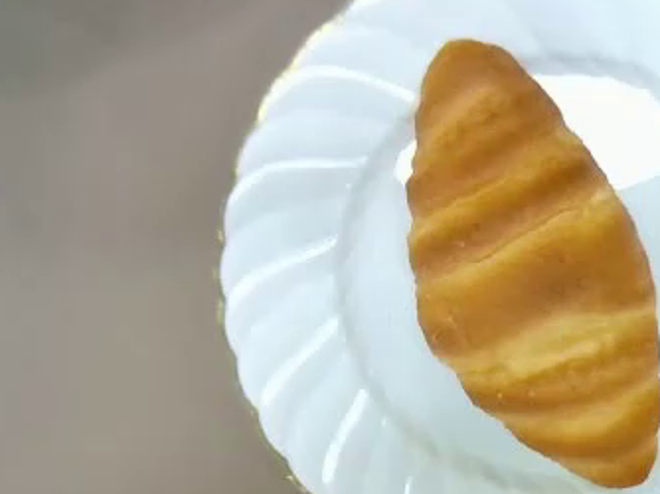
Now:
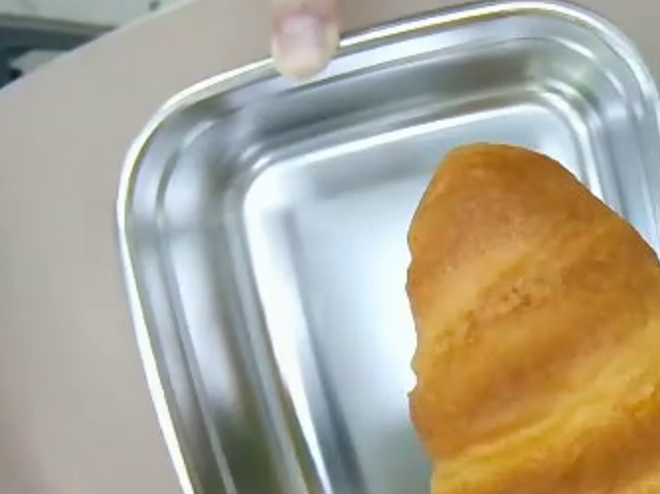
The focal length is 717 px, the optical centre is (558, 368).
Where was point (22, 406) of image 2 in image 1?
out of view
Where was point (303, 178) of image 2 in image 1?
out of view
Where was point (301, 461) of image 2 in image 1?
out of view
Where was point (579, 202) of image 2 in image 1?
moved
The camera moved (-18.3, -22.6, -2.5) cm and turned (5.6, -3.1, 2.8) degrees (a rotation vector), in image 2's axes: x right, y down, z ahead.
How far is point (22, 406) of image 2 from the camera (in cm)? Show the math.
Same point in image 1: out of view, so can't triangulate
Depth by eye: about 20.2 cm
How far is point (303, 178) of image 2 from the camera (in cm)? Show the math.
Same point in image 1: out of view, so can't triangulate
Depth by eye: about 18.7 cm
